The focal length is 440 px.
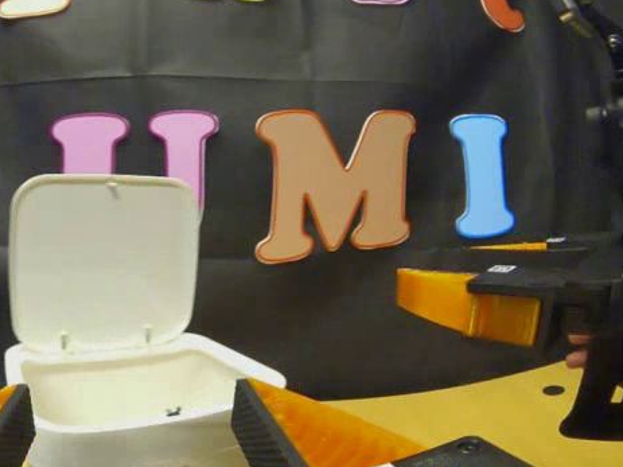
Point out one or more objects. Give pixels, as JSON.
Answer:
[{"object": "bench", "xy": [475, 420]}]

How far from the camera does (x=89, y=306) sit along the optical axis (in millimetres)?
367

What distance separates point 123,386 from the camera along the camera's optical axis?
15.59 inches

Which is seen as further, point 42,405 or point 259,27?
point 259,27

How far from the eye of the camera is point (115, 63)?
677 mm

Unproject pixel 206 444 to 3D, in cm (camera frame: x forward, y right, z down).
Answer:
(27.0, -5.7, 17.5)

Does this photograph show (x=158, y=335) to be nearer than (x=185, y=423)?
No

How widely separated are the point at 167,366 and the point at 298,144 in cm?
49.6

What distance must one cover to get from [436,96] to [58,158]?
2.526 ft

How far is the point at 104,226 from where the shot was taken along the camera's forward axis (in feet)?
1.179

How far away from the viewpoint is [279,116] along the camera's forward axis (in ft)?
2.436

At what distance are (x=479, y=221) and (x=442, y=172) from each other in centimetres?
13.8

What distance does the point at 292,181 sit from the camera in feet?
2.510

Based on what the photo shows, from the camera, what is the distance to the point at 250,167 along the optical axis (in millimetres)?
751

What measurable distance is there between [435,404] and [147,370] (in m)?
0.565

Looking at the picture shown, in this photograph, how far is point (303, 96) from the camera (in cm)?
76.8

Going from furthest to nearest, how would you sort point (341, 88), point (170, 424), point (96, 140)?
point (341, 88)
point (96, 140)
point (170, 424)

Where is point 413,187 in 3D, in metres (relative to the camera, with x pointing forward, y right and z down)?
(0.832, 0.209, -0.093)
